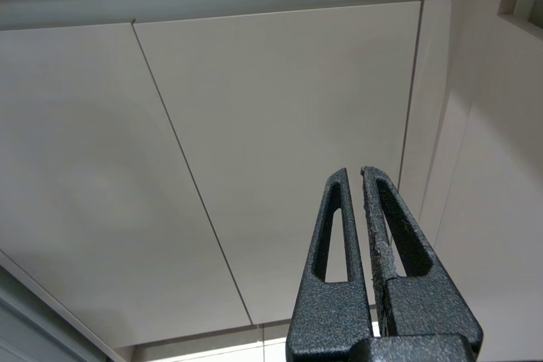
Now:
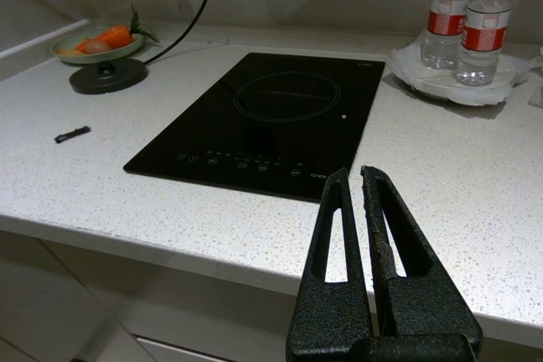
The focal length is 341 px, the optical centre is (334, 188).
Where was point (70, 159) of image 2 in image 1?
hidden
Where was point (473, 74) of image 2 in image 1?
out of view
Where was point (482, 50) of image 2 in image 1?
out of view
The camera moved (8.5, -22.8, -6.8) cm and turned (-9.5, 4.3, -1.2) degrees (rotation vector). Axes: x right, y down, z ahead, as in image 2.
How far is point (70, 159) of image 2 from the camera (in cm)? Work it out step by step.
In image 1: hidden, so can't triangulate
Estimated depth ~ 49.4 cm
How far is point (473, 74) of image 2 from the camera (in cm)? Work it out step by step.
In image 1: out of view, so can't triangulate
Estimated depth ~ 55.8 cm
